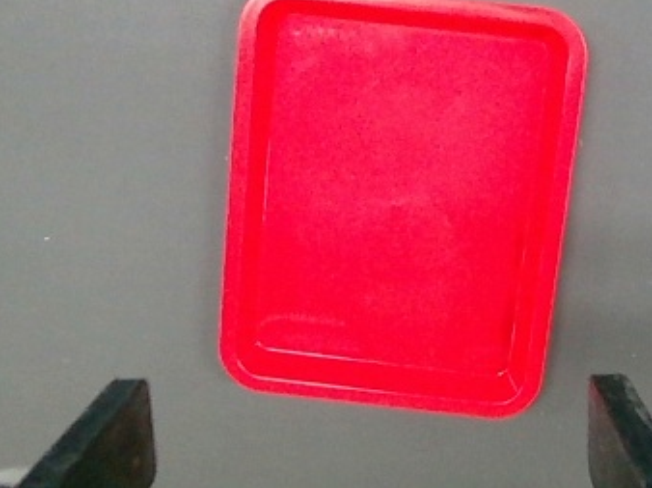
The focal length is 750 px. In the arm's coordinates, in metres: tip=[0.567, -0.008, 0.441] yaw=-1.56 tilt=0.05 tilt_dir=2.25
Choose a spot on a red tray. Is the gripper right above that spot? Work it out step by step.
Red tray: pixel (404, 143)
Going straight down, the gripper lands at: (431, 153)
Offset right in the image ≈ -0.021 m
Offset up in the image ≈ 0.008 m
Image right, in the arm's axes = (cos(yaw), sin(yaw)) = (cos(-1.56), sin(-1.56)) = (0.011, -1.000)
Image up, in the arm's axes = (-sin(yaw), cos(yaw)) = (1.000, 0.011)
Move = offset right · image right + offset up · image up = -0.021 · (0.011, -1.000) + 0.008 · (1.000, 0.011) = (0.008, 0.021) m
Target = tip + move = (0.567, -0.008) + (0.008, 0.021) = (0.575, 0.013) m
Length of the move = √(0.008² + 0.021²) = 0.022 m
Lined up (within 0.02 m)? 0.022 ≥ 0.02, so no
